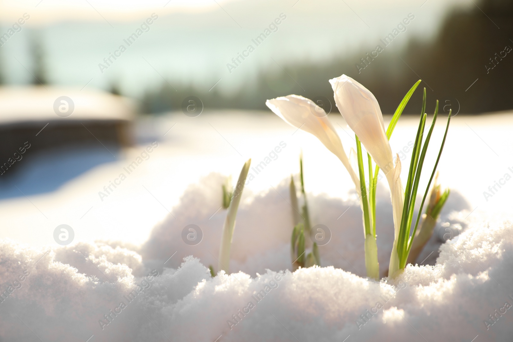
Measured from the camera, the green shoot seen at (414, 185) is 21 centimetres away.
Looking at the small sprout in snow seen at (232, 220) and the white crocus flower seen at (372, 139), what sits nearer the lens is the white crocus flower.
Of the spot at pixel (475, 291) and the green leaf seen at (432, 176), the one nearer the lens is the spot at pixel (475, 291).
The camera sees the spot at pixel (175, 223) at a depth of 27 centimetres.
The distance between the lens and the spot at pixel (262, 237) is 28 centimetres.
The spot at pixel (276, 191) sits 29 centimetres from the camera.
